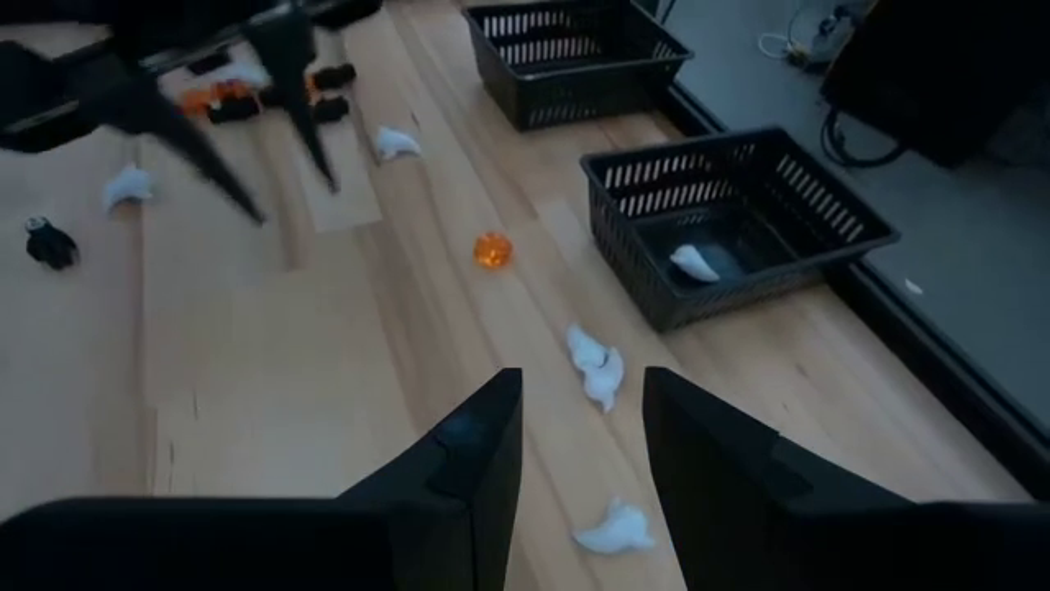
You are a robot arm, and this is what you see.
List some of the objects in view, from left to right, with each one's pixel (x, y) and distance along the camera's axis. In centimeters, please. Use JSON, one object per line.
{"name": "black toy penguin", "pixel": [48, 245], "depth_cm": 28.4}
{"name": "orange ball", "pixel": [493, 250], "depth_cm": 32.3}
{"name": "black plastic basket", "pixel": [545, 64], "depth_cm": 47.4}
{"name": "white toy dolphin", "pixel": [624, 527], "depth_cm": 23.2}
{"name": "white toy dolphin", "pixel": [688, 258], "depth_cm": 32.7}
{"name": "black plastic basket", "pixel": [765, 214], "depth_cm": 37.1}

